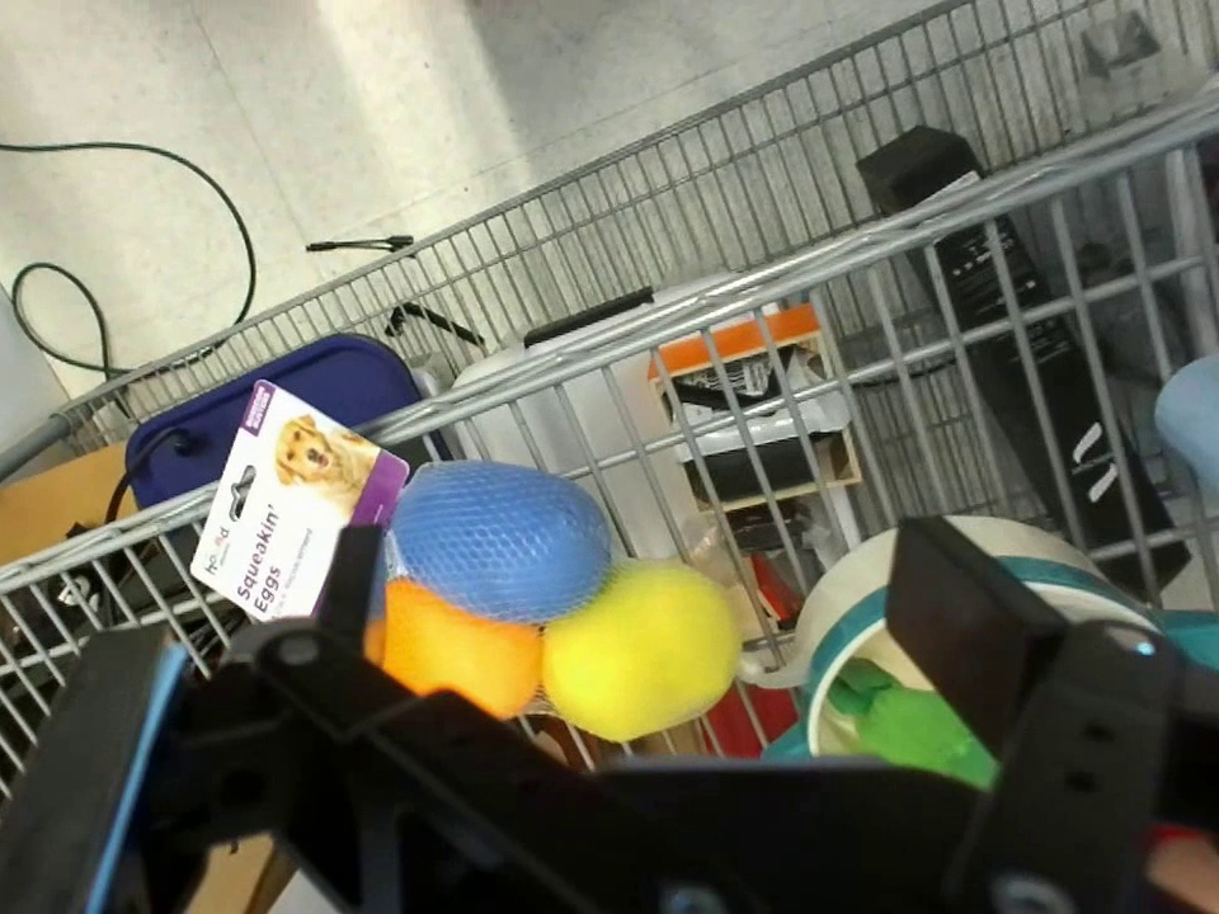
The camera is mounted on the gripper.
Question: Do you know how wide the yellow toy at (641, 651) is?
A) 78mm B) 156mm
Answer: A

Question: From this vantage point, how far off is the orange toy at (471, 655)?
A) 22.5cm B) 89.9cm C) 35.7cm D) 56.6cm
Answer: C

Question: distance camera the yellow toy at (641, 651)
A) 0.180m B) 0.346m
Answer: B

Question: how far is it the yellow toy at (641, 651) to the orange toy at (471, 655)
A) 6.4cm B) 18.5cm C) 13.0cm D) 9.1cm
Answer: A

